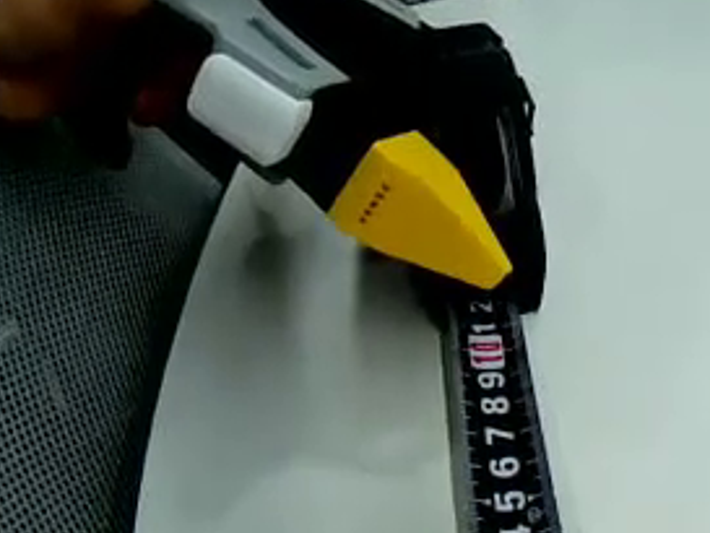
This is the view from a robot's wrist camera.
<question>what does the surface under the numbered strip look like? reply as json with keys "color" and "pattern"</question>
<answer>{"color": "white", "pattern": "plain"}</answer>
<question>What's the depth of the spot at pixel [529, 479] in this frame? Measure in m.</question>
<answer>about 0.124 meters</answer>
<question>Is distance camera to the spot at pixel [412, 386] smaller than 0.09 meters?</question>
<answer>no</answer>
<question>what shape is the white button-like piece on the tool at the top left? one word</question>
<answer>rectangular</answer>
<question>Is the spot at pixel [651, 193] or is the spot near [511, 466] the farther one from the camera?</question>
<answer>the spot at pixel [651, 193]</answer>
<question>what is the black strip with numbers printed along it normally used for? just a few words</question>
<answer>measuring lengths</answer>
